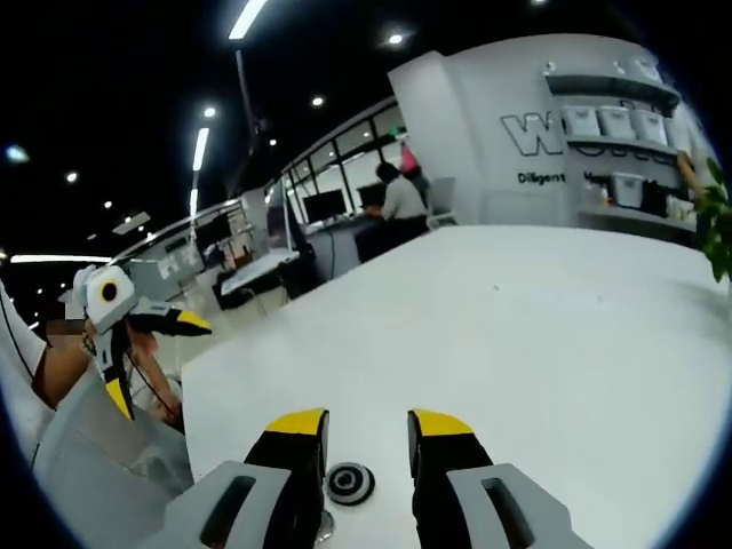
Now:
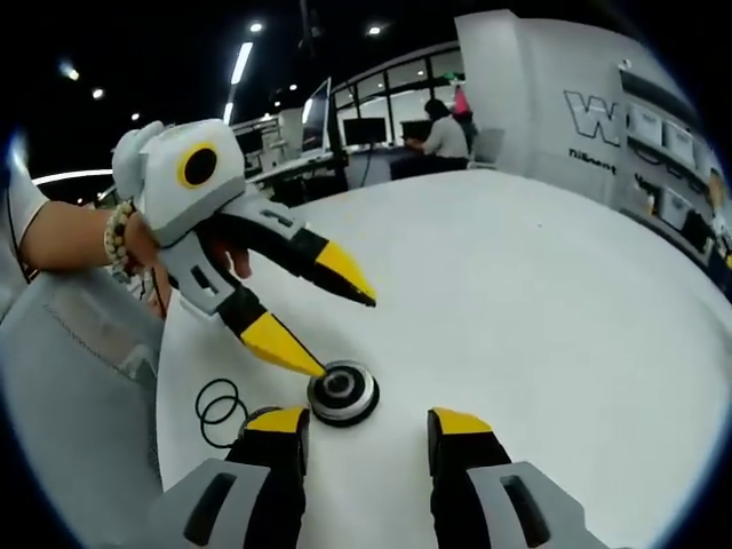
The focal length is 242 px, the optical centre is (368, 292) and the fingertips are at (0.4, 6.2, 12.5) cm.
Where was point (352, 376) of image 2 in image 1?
[353, 473]
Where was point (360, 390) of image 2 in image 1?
[360, 481]
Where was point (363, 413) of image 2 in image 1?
[365, 495]
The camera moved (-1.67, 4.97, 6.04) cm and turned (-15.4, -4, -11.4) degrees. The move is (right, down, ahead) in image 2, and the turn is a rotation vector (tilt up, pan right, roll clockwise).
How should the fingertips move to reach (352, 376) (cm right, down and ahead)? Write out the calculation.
In image 1: (353, 473)
Lens distortion: too large to triangulate
Depth ~ 14.1 cm
Right of the camera ~ -1.0 cm
Down from the camera ~ 5.1 cm
From the fingertips = (right, down, depth) - fingertips = (-1.0, 5.1, 14.1) - (0.4, 6.2, 12.5) = (-1.4, -1.1, 1.6) cm
Between the fingers? no
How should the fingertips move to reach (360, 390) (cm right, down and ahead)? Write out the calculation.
In image 1: (360, 481)
Lens distortion: too large to triangulate
Depth ~ 13.3 cm
Right of the camera ~ -0.5 cm
Down from the camera ~ 5.7 cm
From the fingertips = (right, down, depth) - fingertips = (-0.5, 5.7, 13.3) - (0.4, 6.2, 12.5) = (-0.9, -0.5, 0.8) cm
Between the fingers? maybe
